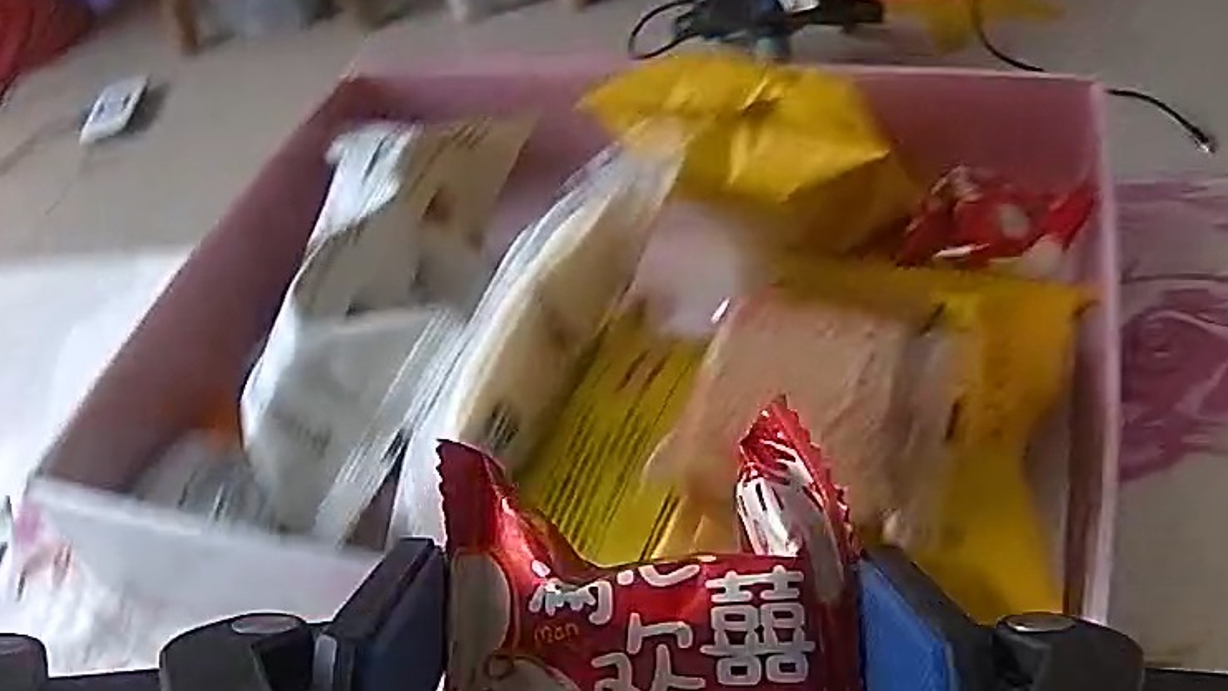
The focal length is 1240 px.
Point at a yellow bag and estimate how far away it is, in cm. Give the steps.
Pixel: (784, 146)
Edges: (632, 69), (908, 210)
Span in the image = sqrt((908 - 632)^2 + (210 - 69)^2) = 310 px
Actual span: about 7.7 cm
Distance from the camera = focal length * actual span / span in the image = 1240 * 7.7 / 310 = 30.8 cm
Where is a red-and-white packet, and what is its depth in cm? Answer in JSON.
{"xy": [582, 670], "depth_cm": 12.6}
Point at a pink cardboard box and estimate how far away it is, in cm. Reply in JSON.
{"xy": [1033, 131], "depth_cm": 35.0}
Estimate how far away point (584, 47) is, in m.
1.13
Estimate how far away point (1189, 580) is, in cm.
25.6
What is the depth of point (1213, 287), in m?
0.32
